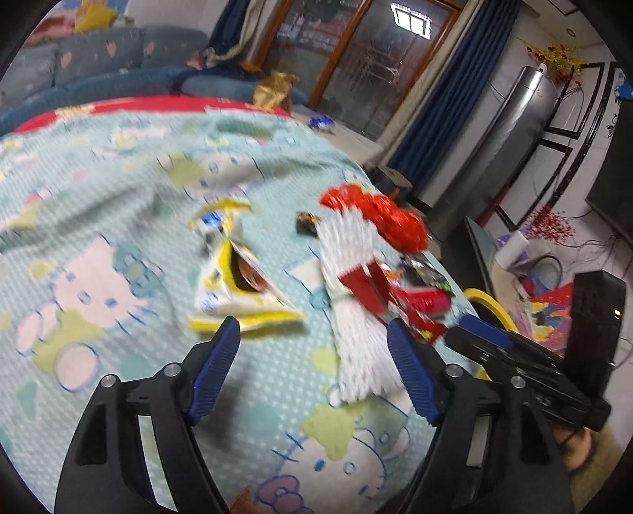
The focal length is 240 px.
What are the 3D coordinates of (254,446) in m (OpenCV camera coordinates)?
(-0.031, 0.099, 0.097)

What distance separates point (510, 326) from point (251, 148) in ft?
2.17

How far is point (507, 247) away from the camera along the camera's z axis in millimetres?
900

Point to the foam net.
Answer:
[352, 316]

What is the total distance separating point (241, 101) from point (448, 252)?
5.436 ft

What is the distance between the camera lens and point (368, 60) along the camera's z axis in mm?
1764

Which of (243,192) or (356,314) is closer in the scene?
(356,314)

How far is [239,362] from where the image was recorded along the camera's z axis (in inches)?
5.24

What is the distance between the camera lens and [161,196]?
17.9 cm

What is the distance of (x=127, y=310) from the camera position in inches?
4.59

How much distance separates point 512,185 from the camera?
4.742 feet

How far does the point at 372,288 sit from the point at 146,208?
184mm

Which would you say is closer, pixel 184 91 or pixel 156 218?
pixel 156 218

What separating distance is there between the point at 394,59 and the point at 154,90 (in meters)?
2.18

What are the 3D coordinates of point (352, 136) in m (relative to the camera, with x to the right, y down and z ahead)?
(0.241, -0.792, 1.406)

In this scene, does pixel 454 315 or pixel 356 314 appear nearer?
pixel 356 314

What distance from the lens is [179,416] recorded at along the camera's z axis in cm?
5.0

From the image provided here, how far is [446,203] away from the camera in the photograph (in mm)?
1709

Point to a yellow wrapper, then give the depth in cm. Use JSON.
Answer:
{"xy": [237, 293], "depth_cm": 14.9}
